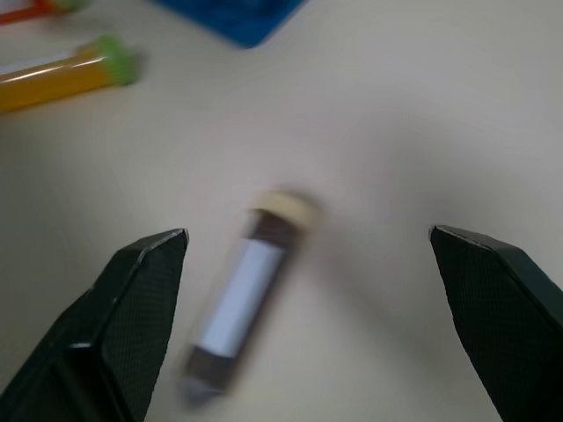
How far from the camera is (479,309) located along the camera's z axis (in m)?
0.076

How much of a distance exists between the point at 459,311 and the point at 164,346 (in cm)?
7.2

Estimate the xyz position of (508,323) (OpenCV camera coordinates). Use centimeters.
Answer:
(4.5, 2.2, 6.7)

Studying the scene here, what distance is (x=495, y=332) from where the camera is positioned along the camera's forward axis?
70 millimetres

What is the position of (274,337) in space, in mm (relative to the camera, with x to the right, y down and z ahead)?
(-1, 64, 172)

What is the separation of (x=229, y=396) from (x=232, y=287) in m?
0.051

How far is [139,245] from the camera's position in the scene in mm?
78

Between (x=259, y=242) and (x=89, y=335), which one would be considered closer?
(x=89, y=335)

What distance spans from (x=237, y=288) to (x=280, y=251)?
2.7 cm

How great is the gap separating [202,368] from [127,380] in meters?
0.094

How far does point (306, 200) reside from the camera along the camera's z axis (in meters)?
0.200

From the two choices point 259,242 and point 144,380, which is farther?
point 259,242

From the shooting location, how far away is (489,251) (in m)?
0.073

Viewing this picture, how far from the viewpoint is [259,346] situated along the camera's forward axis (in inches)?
6.70

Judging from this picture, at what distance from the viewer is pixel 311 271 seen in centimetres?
18.3

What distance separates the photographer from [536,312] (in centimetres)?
6.0

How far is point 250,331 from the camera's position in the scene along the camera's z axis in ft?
0.529

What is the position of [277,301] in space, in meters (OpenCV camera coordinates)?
(0.000, 0.048, 0.179)
